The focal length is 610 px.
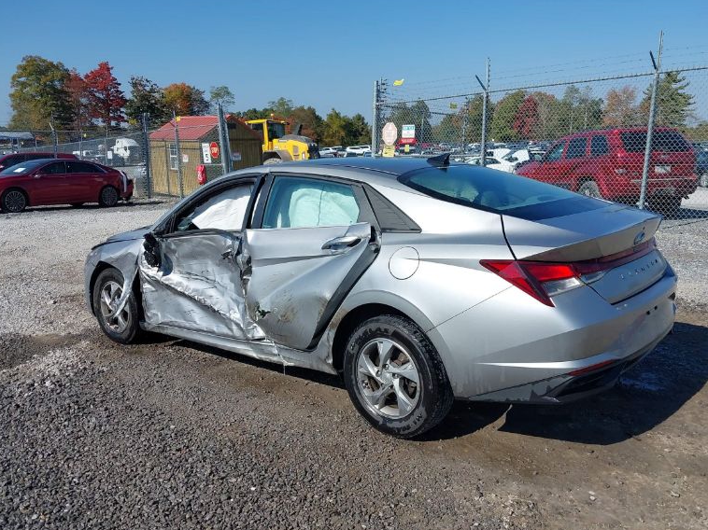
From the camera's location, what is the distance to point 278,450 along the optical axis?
11.1ft

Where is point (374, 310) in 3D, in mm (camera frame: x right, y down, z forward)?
(113, 253, 3430)

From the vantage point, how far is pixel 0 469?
3.26 metres

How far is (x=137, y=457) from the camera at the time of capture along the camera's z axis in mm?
3347

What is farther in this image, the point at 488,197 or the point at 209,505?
the point at 488,197

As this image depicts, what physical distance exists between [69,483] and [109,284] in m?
2.42

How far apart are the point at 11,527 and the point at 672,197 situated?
35.8ft

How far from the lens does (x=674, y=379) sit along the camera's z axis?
13.6ft

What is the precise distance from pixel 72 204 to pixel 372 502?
17.2 m

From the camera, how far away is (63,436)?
11.8ft

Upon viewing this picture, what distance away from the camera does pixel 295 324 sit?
3.79 m

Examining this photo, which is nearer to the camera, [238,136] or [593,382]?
[593,382]

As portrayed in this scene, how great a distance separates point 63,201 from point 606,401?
16.6 m

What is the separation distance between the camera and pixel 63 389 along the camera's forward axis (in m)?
4.30

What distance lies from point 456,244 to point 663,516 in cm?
155

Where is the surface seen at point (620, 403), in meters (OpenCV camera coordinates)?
(1.67, 0.87, 3.82)

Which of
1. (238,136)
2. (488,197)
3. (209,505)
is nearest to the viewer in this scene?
(209,505)

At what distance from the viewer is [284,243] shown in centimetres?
390

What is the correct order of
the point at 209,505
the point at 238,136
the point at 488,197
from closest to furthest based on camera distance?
the point at 209,505 < the point at 488,197 < the point at 238,136

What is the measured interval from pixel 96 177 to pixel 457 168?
15.8 meters

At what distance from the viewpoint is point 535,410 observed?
3770 millimetres

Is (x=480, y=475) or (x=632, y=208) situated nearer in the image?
(x=480, y=475)

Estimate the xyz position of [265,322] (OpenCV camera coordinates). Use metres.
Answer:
(-0.57, 0.37, 3.98)
